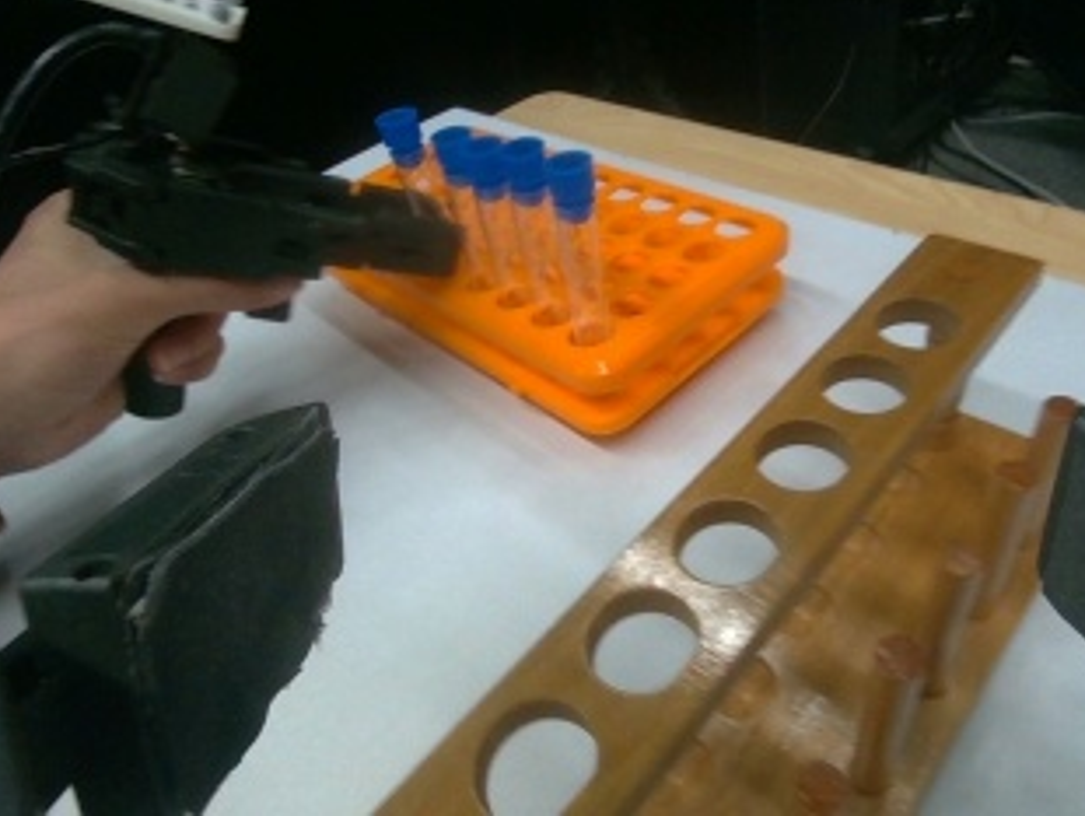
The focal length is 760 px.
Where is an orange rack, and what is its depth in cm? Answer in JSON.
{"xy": [691, 246], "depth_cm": 32.9}
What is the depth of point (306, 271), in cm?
28.2
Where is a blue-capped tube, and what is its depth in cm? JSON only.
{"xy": [568, 166], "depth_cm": 24.8}
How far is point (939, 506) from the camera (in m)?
0.247
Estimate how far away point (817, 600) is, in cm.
23.0
